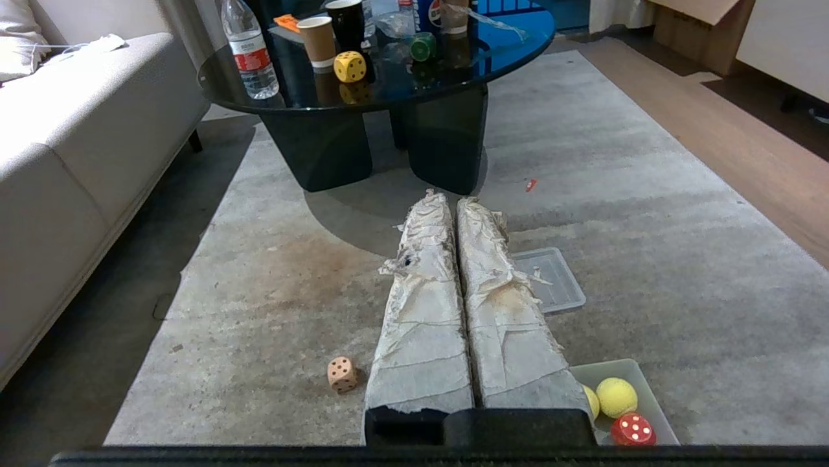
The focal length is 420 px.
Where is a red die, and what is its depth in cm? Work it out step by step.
Pixel: (631, 430)
Edge pixels: (611, 429), (652, 429)
Size in pixels = 652 - 611 = 41 px
Physical size ~ 6.1 cm
Depth = focal length * physical size / size in pixels = 420 * 6.1 / 41 = 62.5 cm
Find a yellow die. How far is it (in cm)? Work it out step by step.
Pixel: (350, 62)
Edge pixels: (334, 67), (366, 67)
Size in pixels = 366 - 334 = 32 px
Physical size ~ 6.6 cm
Depth = focal length * physical size / size in pixels = 420 * 6.6 / 32 = 86.6 cm
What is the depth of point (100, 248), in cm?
101.4
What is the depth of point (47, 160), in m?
0.89
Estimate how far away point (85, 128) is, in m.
1.00
